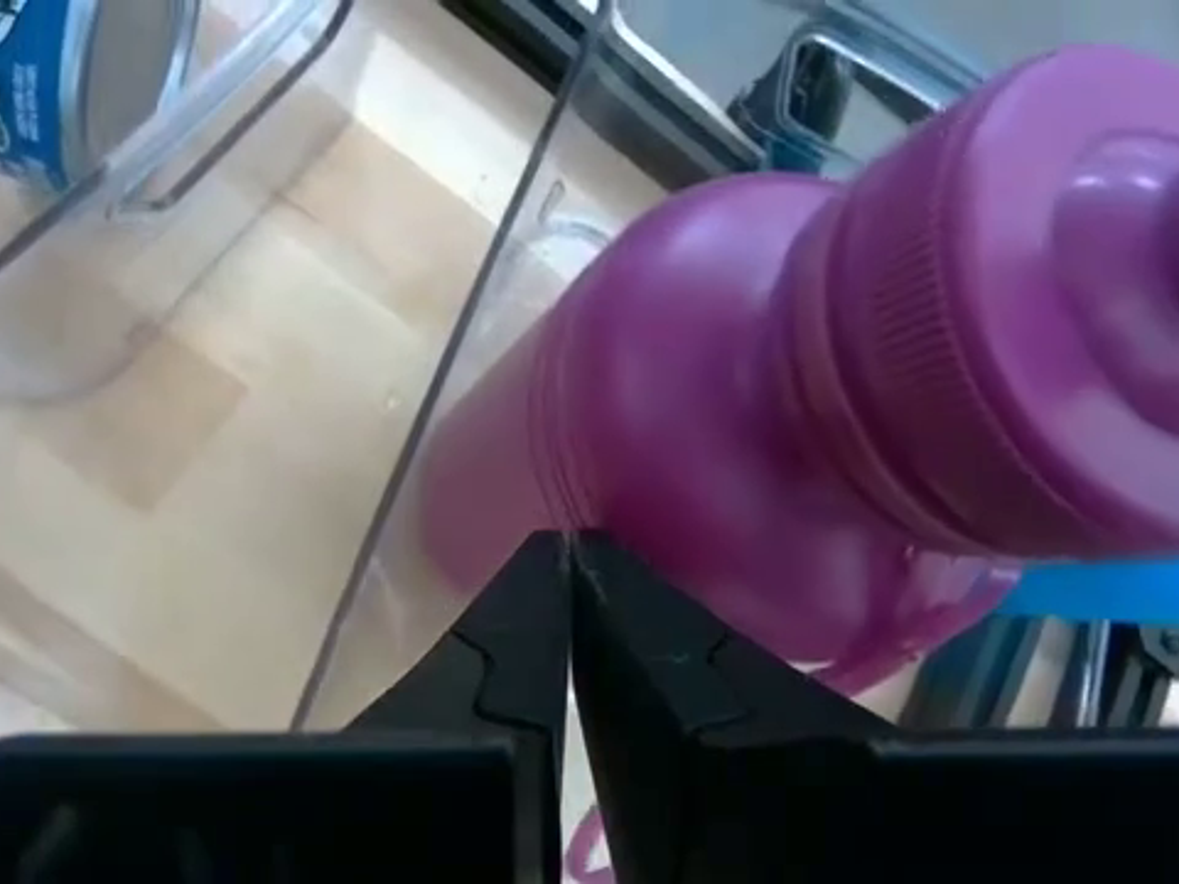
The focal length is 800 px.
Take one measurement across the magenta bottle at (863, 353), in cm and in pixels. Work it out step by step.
True size ≈ 7.0 cm
Edges: (797, 178), (965, 624)
Size in pixels = √((965 − 797)² + (624 − 178)²) = 477 px
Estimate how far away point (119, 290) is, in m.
0.220
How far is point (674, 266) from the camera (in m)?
0.111
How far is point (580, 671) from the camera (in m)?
0.092
